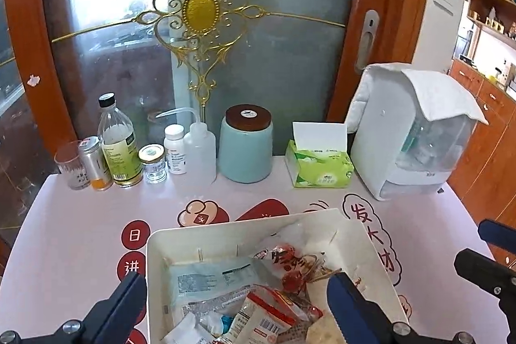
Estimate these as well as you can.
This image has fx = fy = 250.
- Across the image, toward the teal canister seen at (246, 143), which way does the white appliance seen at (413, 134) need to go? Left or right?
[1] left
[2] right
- 1
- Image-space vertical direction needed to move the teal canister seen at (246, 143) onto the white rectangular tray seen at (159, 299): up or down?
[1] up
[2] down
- 2
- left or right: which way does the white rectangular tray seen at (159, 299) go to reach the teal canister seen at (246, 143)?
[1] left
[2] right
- 2
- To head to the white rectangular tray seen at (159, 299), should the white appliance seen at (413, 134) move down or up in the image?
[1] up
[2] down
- 2
